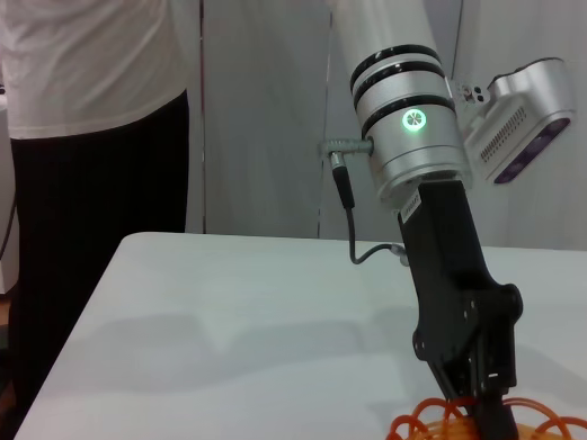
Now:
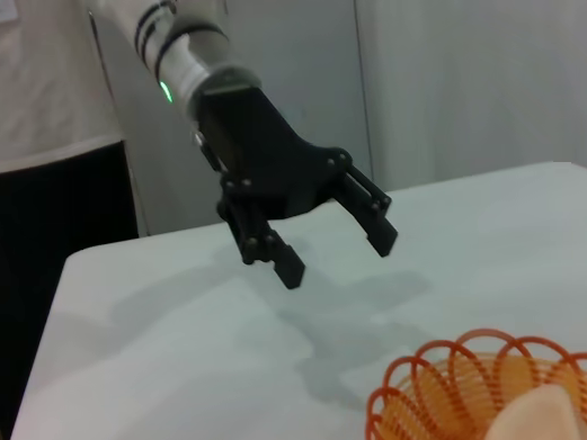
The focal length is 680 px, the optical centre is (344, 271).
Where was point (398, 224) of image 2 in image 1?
hidden
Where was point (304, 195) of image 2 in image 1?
moved
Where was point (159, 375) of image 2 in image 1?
[184, 383]
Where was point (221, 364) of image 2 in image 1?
[246, 386]
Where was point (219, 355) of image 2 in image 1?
[246, 376]
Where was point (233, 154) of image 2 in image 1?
moved
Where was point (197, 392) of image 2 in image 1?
[217, 410]
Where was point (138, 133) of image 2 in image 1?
[219, 124]
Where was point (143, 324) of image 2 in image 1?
[181, 325]
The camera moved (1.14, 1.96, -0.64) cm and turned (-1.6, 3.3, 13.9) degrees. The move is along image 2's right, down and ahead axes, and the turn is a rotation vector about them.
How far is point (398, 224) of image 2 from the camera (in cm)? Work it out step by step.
Match in image 1: hidden, so can't triangulate
Estimated depth ≈ 71.0 cm
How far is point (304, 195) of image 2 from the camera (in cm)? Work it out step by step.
Match in image 1: it moved, so can't triangulate
Estimated depth ≈ 38.4 cm
